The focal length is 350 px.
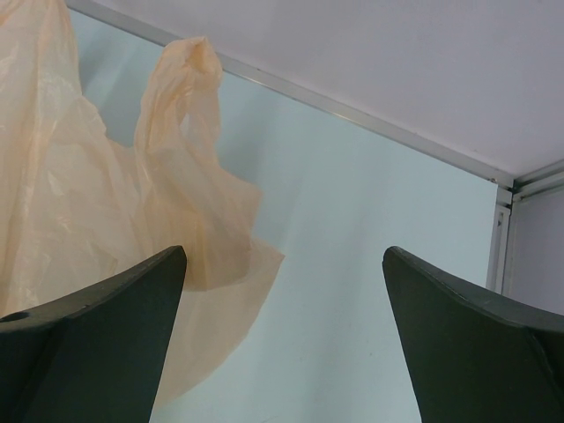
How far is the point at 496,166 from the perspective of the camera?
1.825 feet

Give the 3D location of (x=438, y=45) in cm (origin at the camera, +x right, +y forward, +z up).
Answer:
(17.4, 38.5, 18.0)

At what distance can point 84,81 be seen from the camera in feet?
1.458

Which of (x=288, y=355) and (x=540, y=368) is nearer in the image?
(x=540, y=368)

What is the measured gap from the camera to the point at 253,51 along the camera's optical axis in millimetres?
484

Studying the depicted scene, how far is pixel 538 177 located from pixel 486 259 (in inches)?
6.29

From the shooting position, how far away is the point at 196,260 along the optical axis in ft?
0.553

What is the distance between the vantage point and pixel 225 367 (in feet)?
1.267

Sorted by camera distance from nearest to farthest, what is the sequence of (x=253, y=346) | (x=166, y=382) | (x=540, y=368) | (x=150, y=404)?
(x=540, y=368) → (x=150, y=404) → (x=166, y=382) → (x=253, y=346)

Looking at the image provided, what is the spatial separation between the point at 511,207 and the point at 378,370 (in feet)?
1.155

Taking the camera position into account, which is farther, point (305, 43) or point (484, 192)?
point (484, 192)

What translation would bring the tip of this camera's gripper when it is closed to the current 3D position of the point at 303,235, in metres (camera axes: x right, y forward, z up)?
(0.029, 0.298, -0.019)

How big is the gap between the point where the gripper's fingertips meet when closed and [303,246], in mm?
297

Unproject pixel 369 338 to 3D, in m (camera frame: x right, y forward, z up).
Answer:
(0.109, 0.429, -0.163)

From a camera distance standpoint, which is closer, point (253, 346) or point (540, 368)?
point (540, 368)

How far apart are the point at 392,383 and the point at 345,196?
244mm

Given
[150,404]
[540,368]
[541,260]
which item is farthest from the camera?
[541,260]

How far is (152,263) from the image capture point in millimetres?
122

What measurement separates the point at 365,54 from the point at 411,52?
5.4cm

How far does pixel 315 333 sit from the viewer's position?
0.416 meters

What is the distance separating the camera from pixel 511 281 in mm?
513

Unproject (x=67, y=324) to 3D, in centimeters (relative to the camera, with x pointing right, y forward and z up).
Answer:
(-4.5, 7.3, -2.5)

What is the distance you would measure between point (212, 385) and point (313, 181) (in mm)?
275

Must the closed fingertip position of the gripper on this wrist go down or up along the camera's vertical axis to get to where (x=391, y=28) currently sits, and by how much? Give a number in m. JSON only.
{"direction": "up", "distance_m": 0.214}

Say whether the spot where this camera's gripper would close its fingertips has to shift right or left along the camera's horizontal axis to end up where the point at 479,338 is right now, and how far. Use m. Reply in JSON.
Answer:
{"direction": "right", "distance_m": 0.045}

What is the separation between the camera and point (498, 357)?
70mm

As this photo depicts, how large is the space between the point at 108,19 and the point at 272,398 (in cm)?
53.3
